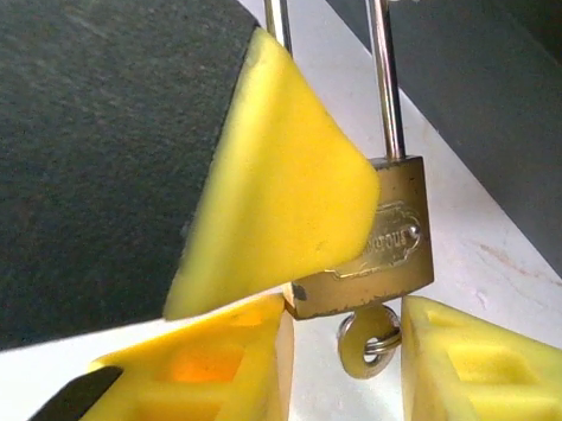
If air were blown at the key at [368, 342] from the outside inward toward the photo's middle, which way would the key at [368, 342] be pushed, right or left? left
Placing a thin print of this photo face up on a lightbox and looking down, which side would the padlock at [388, 242] appear on: right or left? right
After rotating the image 180 degrees, would the padlock at [388, 242] be shown lower than the key at [368, 342]? yes
If the photo is revealed on screen with an upward wipe, which of the padlock at [388, 242] or the key at [368, 342] shows up first? the key
